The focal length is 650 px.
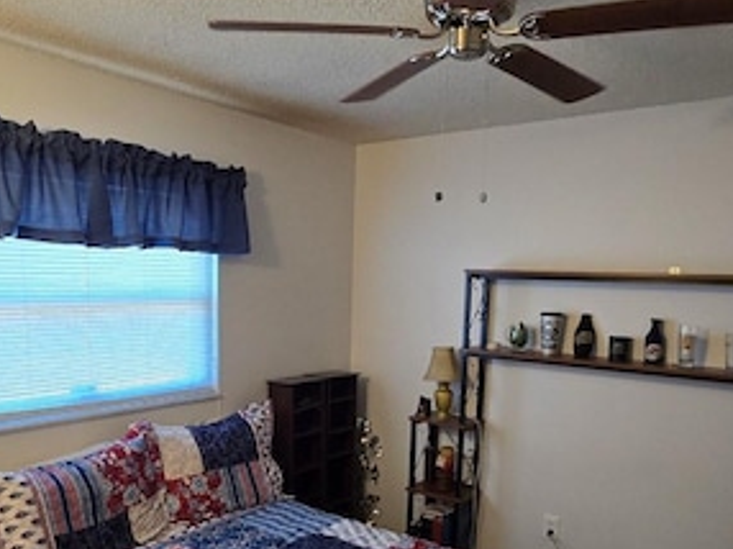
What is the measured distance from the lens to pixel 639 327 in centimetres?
318

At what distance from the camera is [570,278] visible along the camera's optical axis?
331 centimetres

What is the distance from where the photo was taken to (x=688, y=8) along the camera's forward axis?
1518mm

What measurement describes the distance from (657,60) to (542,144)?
3.07ft

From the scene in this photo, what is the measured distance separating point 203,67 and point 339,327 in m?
1.77

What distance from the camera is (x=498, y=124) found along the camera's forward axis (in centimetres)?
362

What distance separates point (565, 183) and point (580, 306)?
628 mm

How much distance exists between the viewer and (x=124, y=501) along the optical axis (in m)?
2.48

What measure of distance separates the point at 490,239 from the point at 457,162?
1.59ft

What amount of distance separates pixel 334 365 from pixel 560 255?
1481 millimetres

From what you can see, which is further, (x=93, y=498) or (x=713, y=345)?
(x=713, y=345)

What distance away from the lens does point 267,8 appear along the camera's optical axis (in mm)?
2221

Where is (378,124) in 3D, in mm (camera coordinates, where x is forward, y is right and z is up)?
(3661, 53, 764)

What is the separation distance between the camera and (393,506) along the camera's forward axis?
154 inches

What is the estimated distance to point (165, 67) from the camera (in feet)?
9.36

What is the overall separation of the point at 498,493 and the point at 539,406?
54 centimetres

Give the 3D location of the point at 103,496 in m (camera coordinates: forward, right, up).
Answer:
(2.42, -1.03, -0.87)

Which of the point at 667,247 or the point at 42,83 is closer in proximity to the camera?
the point at 42,83

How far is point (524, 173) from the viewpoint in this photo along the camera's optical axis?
3569 millimetres

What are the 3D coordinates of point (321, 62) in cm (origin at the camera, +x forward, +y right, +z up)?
(273, -18, 80)

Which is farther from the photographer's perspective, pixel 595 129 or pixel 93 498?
pixel 595 129
